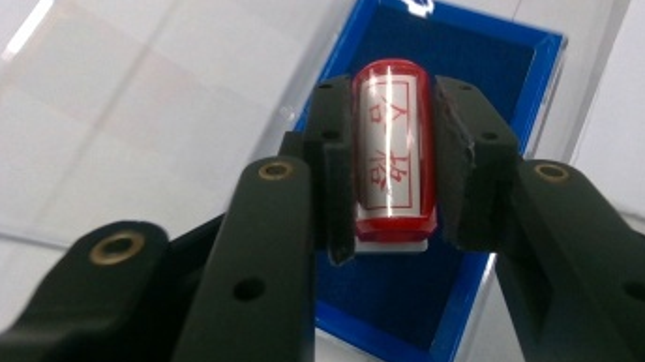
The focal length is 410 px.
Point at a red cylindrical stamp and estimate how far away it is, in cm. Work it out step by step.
Location: (394, 171)
Edges: (392, 60), (396, 240)
Size in pixels = √((396 − 392)² + (240 − 60)²) = 180 px
True size ≈ 4.7 cm
Distance from the camera = focal length × true size / size in pixels = 410 × 4.7 / 180 = 10.7 cm
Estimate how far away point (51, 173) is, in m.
0.182
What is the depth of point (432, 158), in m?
0.106
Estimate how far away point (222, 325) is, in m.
0.048
